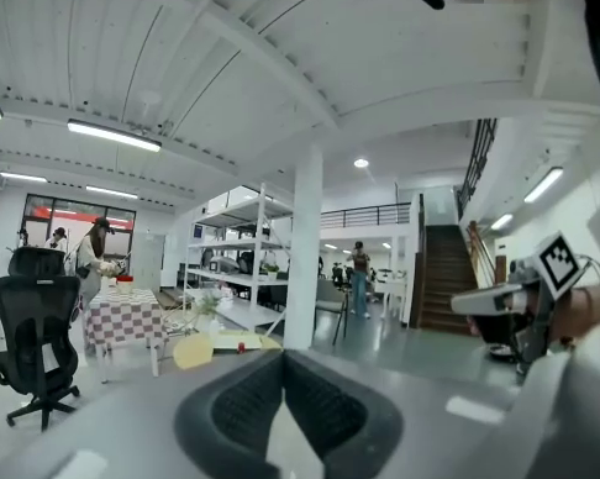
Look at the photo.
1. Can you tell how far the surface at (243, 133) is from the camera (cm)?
230.1 cm.
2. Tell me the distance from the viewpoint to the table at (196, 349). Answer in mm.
789 mm.
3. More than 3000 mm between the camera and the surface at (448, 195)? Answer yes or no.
Yes.
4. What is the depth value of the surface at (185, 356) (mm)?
700 mm.
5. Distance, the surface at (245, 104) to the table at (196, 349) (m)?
2.329 m.
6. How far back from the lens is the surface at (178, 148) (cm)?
228.0 cm.
